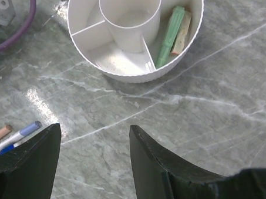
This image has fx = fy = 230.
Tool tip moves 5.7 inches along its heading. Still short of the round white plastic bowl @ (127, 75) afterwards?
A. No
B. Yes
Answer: A. No
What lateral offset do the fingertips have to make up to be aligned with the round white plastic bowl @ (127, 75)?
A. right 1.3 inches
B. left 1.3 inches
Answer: A. right 1.3 inches
